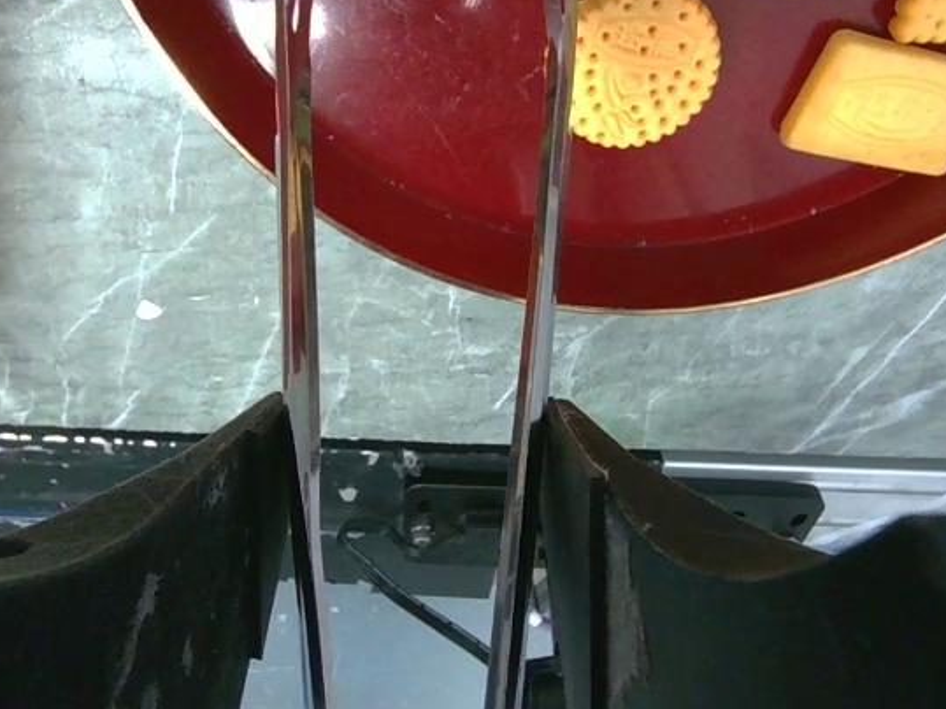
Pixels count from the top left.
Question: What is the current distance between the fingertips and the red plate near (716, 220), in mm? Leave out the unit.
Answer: 157

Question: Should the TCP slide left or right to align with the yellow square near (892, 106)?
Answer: right

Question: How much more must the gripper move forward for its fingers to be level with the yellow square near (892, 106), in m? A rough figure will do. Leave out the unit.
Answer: 0.11

